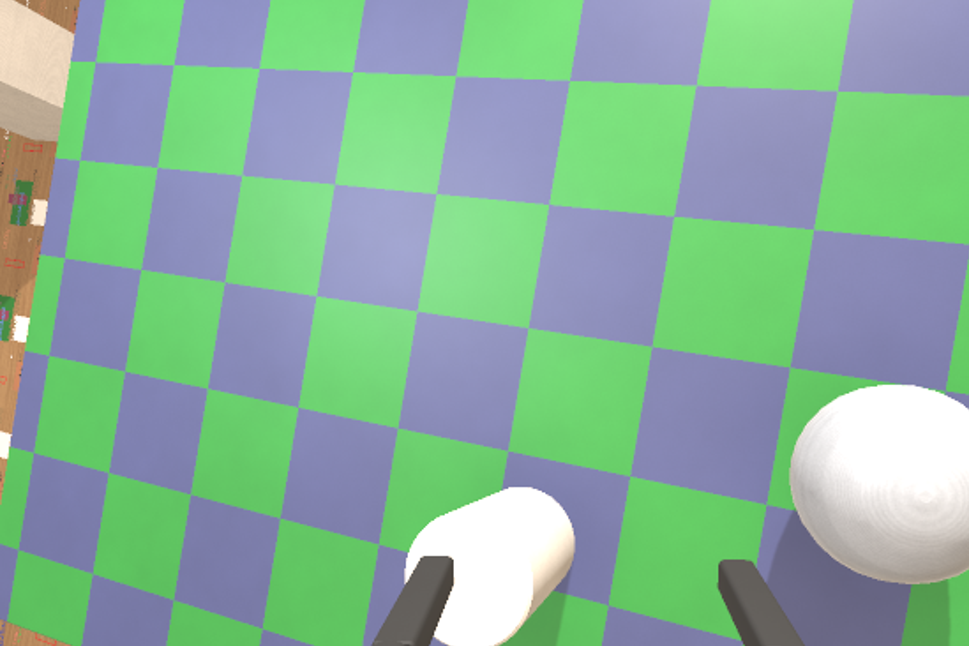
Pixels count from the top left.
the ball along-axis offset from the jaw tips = 1.6 centimeters
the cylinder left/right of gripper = Left
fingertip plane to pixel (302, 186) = 16.4 centimeters
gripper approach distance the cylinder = 4.1 centimeters
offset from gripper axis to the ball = Right by 9.3 centimeters and up by 2.0 centimeters
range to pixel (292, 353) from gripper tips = 21.4 centimeters
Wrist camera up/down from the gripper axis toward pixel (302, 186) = Up
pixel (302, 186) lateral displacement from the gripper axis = Left by 14.4 centimeters
